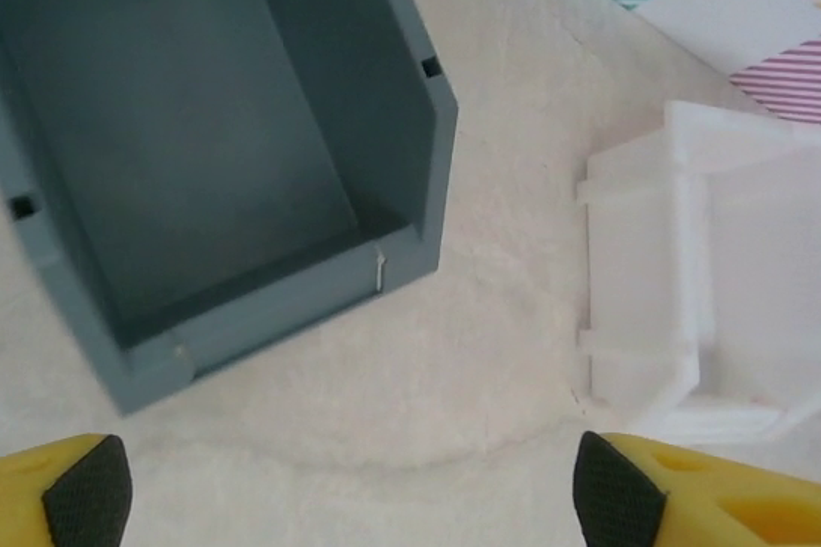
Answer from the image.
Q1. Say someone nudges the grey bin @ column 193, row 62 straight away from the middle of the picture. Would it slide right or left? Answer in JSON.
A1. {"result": "left"}

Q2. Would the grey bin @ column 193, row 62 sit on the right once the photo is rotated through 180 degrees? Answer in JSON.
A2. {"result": "yes"}

